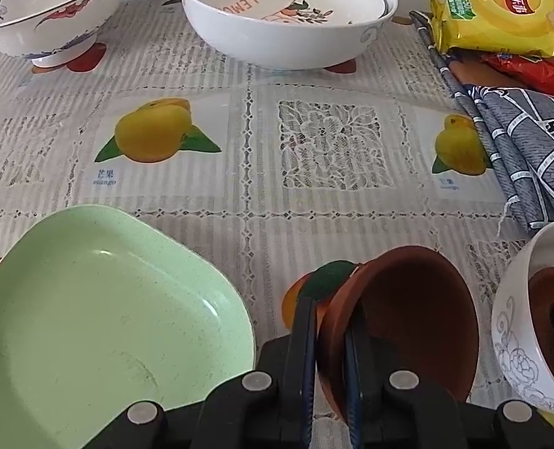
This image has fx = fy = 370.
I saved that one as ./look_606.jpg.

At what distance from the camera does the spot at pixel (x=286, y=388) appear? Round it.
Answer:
0.08m
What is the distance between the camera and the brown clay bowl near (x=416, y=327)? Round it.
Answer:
0.13m
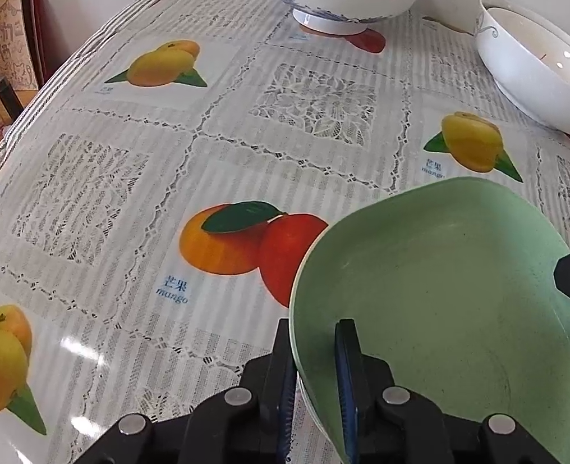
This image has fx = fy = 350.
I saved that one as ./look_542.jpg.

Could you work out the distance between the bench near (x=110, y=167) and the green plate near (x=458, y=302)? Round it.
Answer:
0.21m
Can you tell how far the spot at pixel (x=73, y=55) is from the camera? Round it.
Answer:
0.26m
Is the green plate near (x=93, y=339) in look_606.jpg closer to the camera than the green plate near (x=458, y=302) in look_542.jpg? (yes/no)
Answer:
no
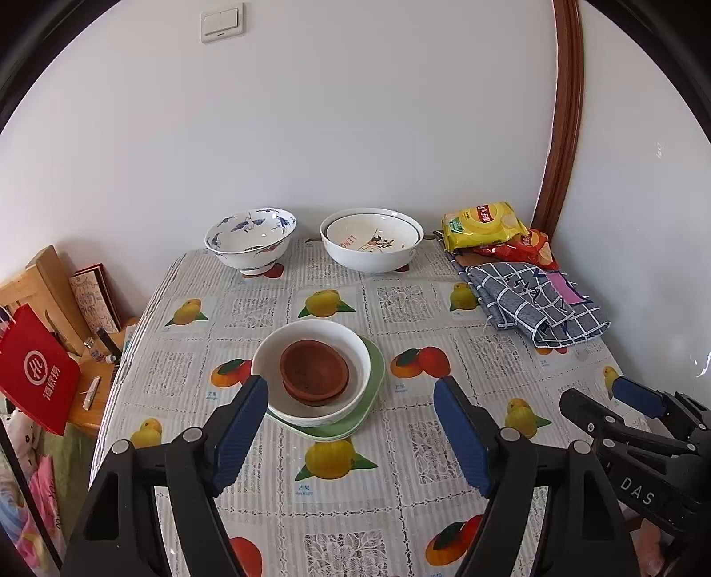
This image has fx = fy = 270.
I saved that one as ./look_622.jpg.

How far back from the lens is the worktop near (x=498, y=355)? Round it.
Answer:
0.37m
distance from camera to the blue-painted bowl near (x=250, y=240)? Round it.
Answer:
0.55m
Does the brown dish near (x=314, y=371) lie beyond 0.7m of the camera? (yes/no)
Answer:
no
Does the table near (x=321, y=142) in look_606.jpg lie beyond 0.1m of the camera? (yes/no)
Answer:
yes
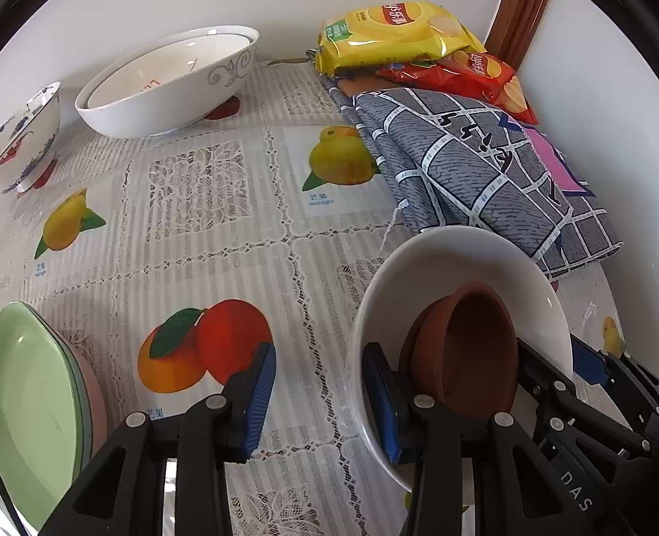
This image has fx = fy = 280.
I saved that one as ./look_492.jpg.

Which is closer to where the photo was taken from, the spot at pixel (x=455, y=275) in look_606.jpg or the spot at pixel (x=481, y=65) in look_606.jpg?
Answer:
the spot at pixel (x=455, y=275) in look_606.jpg
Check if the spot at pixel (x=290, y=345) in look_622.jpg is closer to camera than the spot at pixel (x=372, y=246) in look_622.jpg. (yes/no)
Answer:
yes
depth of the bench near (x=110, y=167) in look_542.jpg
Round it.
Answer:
0.19m
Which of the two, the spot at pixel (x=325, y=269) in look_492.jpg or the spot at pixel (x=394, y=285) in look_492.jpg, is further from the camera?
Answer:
the spot at pixel (x=325, y=269) in look_492.jpg
